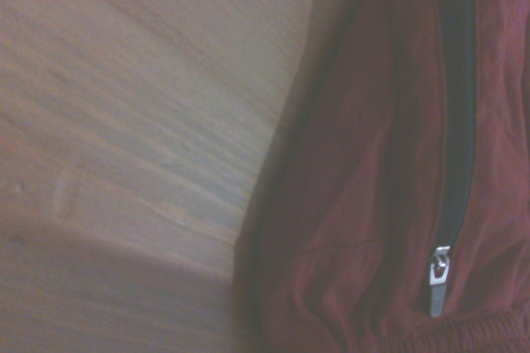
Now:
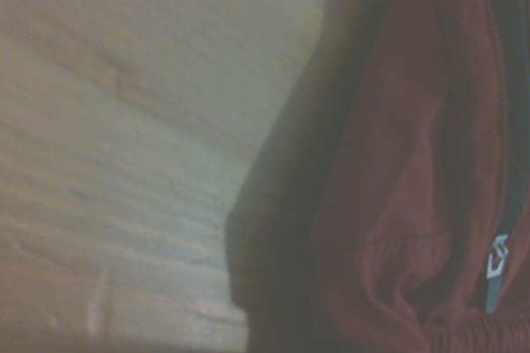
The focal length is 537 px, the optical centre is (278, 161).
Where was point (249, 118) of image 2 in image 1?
[225, 41]
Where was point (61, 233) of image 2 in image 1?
[39, 109]
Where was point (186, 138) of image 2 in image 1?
[164, 46]
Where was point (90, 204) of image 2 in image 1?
[69, 87]
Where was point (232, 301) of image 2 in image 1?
[195, 210]
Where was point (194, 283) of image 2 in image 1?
[160, 184]
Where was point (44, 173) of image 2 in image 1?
[29, 48]
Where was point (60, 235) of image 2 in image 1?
[38, 110]
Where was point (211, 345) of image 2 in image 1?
[171, 247]
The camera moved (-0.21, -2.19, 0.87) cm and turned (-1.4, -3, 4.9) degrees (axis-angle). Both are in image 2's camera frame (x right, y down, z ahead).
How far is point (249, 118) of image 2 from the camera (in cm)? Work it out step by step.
Match in image 1: (225, 41)
Lens distortion: small
With the camera's turn undone = (225, 41) rotated by (1.4, 3, -4.9) degrees = (242, 31)
Parallax in y = 31 - 118 = -87 px
Pixels from centre = 31 - 161 = -130 px
Depth = (focal length * move down - pixels from centre * move ahead) / parallax = (537 * (-2.19) - (-130) * 0.87) / (-87) = (-1176.03 - (-113.1)) / (-87) = -1062.93 / (-87) = 12.2 cm
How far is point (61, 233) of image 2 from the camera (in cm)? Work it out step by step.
Match in image 1: (39, 109)
Lens distortion: small
With the camera's turn undone = (39, 109) rotated by (1.4, 3, -4.9) degrees = (67, 116)
Parallax in y = 116 - 233 = -117 px
Pixels from centre = 116 - 161 = -45 px
Depth = (focal length * move down - pixels from centre * move ahead) / parallax = (537 * (-2.19) - (-45) * 0.87) / (-117) = (-1176.03 - (-39.15)) / (-117) = -1136.88 / (-117) = 9.7 cm
